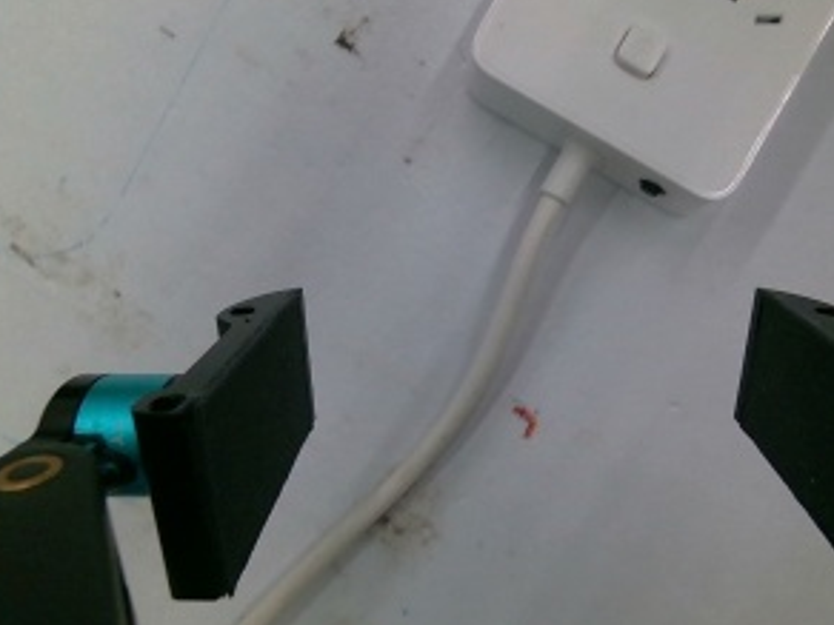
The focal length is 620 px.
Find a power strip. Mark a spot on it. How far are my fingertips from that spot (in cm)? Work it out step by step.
Where the fingertips would meet: at (524, 363), depth ≈ 11.4 cm
Power strip: at (649, 67), depth ≈ 17.0 cm
Forward = object depth - fingertip depth = 17.0 - 11.4 = 5.6 cm
Right of the fingertips ≈ 4.0 cm
Down from the fingertips ≈ -7.8 cm
Distance = √(forward² + right² + down²) = √(5.6² + 4.0² + (-7.8)²) = 10.4 cm
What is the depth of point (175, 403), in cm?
7.2
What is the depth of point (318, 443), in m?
0.203
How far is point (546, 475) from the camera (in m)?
0.205
